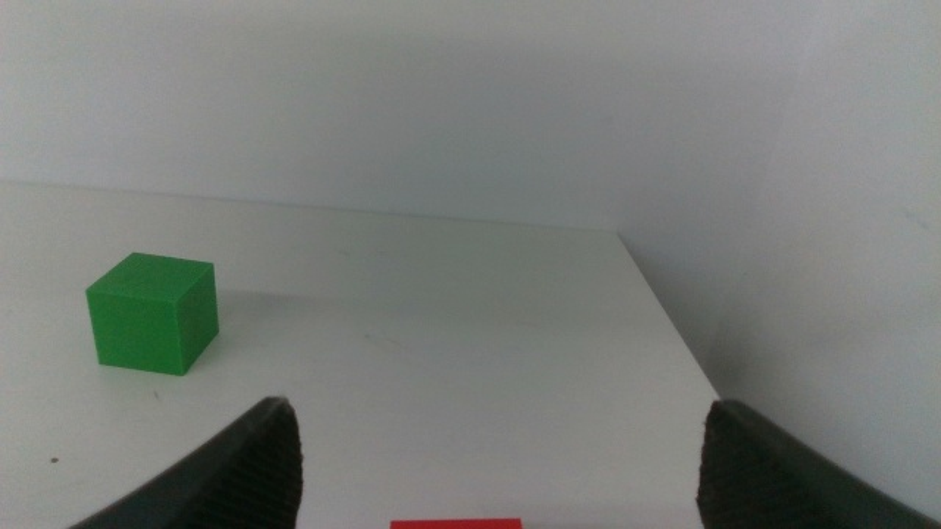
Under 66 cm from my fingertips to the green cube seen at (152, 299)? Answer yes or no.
yes
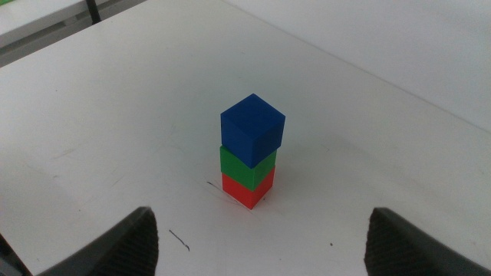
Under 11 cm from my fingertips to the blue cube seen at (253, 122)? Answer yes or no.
no
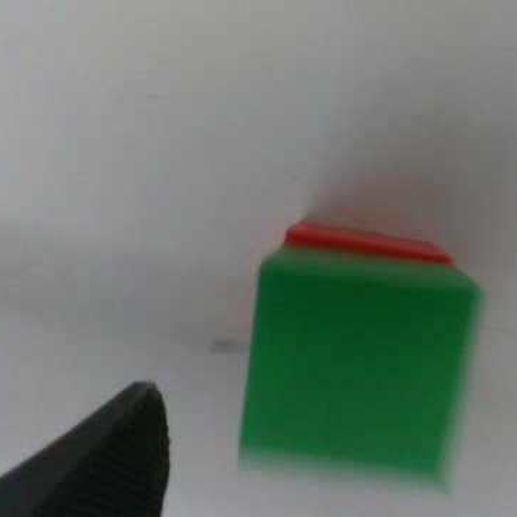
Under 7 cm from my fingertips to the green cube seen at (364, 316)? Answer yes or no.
yes
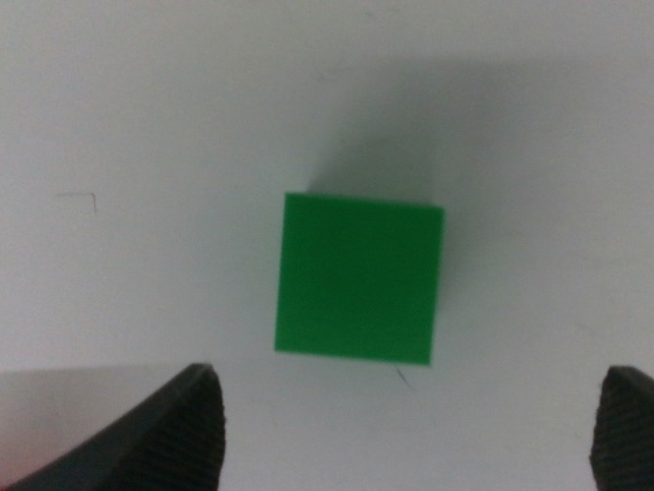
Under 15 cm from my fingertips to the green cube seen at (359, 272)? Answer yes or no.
yes
